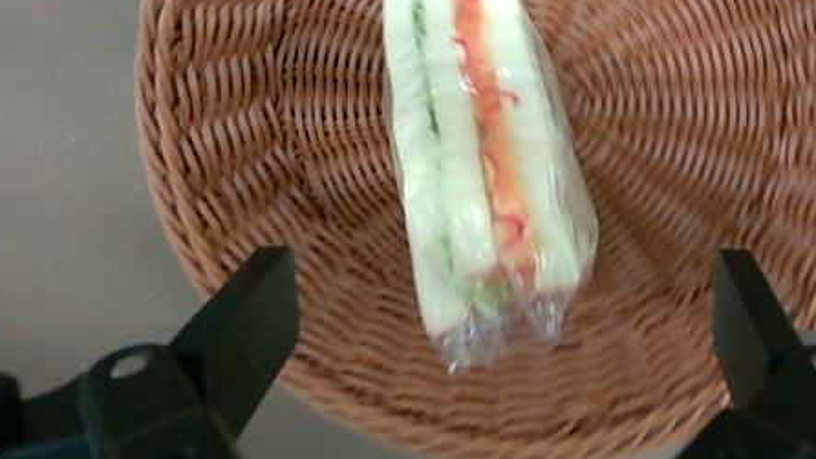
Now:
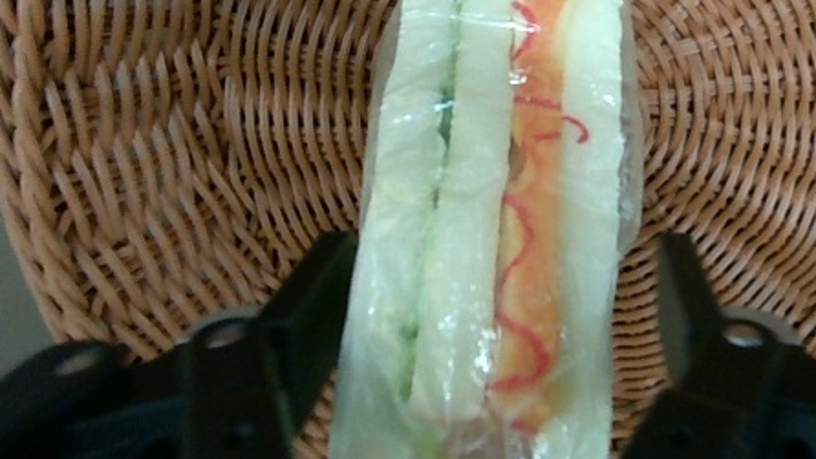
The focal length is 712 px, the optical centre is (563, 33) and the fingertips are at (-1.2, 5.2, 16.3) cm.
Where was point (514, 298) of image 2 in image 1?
[498, 203]
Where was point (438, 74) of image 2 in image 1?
[421, 96]
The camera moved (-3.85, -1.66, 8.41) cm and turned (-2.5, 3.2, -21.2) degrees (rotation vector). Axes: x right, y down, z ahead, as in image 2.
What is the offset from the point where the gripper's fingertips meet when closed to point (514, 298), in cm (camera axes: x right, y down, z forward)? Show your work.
Match in image 1: (498, 203)
Lens distortion: small
Corrected for the turn = (498, 203) rotated by (2.5, -3.2, 21.2) degrees = (408, 130)
Shift in y = 130 - 298 = -168 px
Pixels from centre = 130 - 33 = 97 px
Depth = (focal length * move down - pixels from centre * move ahead) / shift = (712 * (-1.66) - 97 * 8.41) / (-168) = (-1181.92 - 815.77) / (-168) = -1997.69 / (-168) = 11.9 cm
Right of the camera = (x - centre x) * depth / focal length = (514 - 563) * 11.9 / 712 = -0.8 cm
Down from the camera = (y - centre y) * depth / focal length = (298 - 33) * 11.9 / 712 = 4.4 cm
From the fingertips = (right, down, depth) - fingertips = (-0.8, 4.4, 11.9) - (-1.2, 5.2, 16.3) = (0.4, -0.8, -4.4) cm
Between the fingers? maybe
